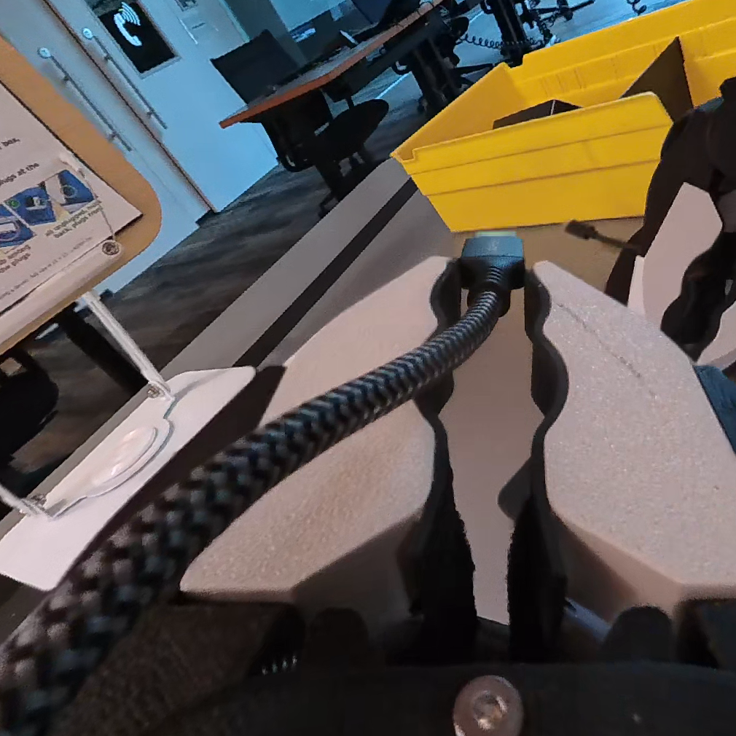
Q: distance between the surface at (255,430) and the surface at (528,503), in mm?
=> 231 mm
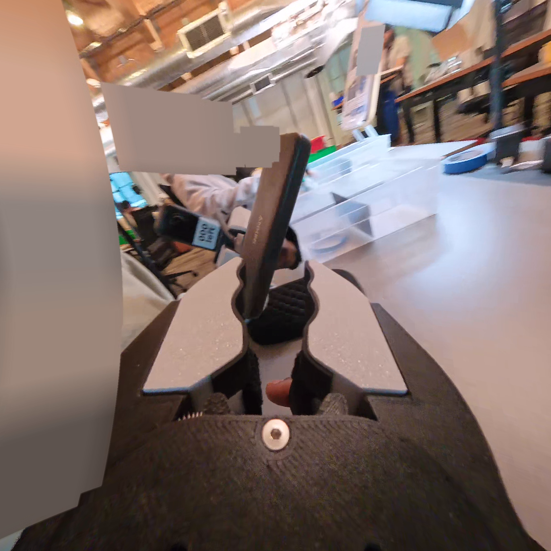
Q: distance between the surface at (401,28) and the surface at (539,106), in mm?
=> 2362 mm
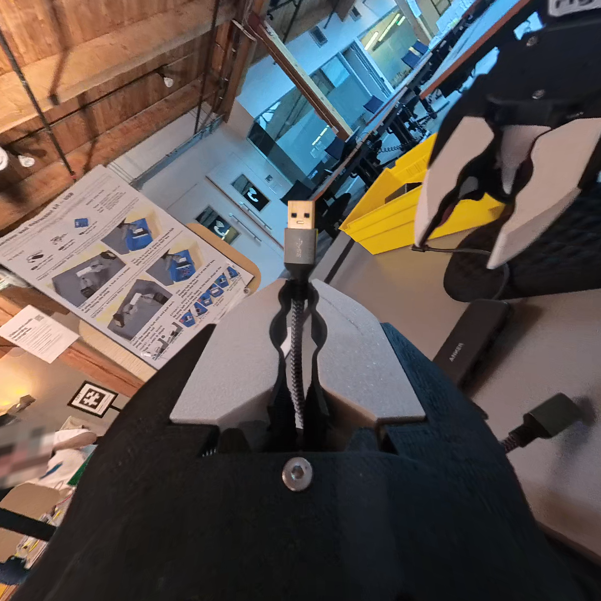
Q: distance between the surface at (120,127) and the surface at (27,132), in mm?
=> 1301 mm
